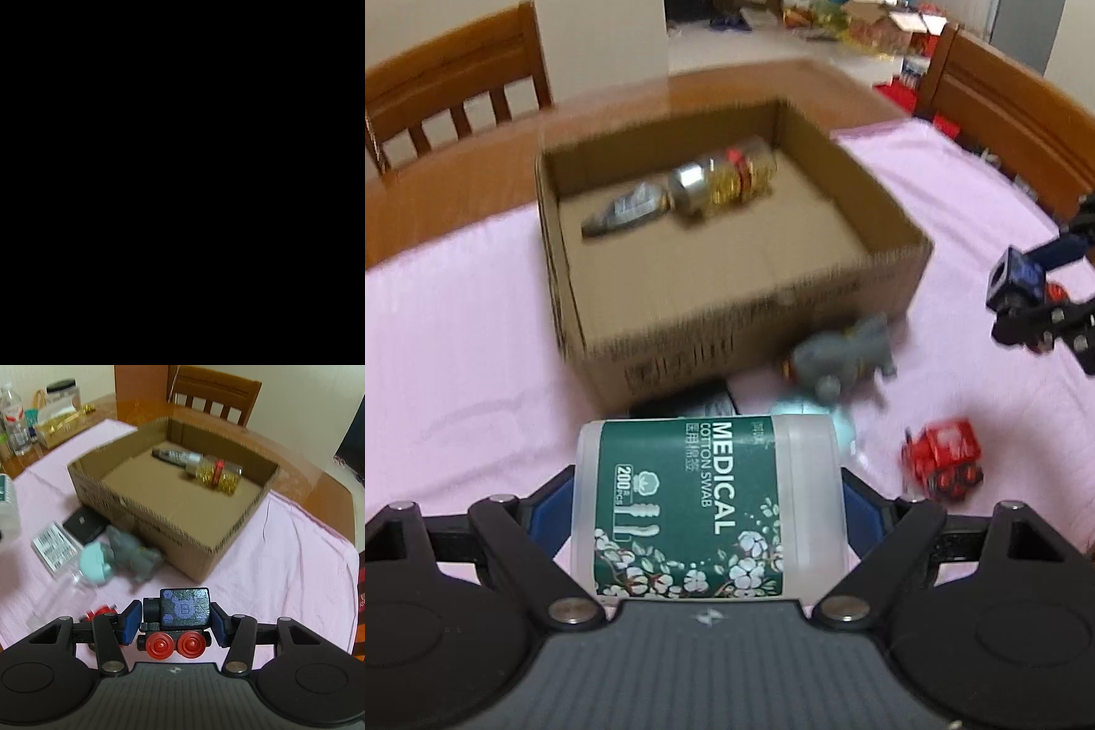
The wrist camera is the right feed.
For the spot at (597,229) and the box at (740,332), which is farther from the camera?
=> spot at (597,229)
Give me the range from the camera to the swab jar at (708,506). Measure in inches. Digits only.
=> 4.9
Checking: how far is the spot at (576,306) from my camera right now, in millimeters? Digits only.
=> 335
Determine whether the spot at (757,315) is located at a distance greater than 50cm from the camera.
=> Nope.
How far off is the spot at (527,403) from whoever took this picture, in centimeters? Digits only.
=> 30.7
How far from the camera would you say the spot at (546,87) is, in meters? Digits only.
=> 0.700
